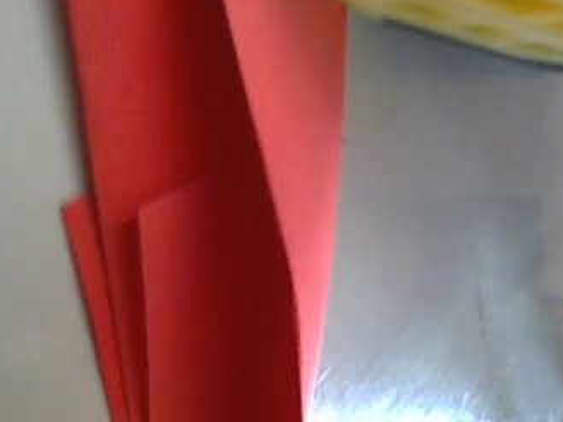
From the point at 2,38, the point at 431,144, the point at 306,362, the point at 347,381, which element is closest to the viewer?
the point at 2,38

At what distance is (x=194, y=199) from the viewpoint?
0.254ft

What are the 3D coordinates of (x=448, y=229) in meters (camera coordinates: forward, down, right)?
(0.156, 0.004, 0.039)

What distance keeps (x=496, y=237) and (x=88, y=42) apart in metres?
0.145

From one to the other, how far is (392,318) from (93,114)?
0.085 m

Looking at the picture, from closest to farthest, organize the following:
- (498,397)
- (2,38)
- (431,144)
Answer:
(2,38), (431,144), (498,397)

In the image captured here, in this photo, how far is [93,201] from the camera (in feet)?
0.231

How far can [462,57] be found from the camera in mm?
153

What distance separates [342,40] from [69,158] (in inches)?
1.73

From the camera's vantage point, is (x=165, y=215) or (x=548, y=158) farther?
(x=548, y=158)

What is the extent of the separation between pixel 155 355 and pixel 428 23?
62mm

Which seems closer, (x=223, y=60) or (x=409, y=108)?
(x=223, y=60)

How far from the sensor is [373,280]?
127 millimetres

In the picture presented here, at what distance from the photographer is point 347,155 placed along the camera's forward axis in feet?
0.377

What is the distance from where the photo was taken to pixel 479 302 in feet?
0.591

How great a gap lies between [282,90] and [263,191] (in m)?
0.012

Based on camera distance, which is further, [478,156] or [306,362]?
[478,156]

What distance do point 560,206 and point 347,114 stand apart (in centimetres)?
15.7

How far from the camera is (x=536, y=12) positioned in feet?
0.264

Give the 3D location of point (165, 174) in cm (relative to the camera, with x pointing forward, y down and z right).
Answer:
(7.5, -0.4, -1.3)

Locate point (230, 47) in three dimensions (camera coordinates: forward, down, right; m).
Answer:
(0.078, -0.018, -0.006)

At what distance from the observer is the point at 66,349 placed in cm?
7.0

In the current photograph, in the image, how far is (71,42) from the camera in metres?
0.068
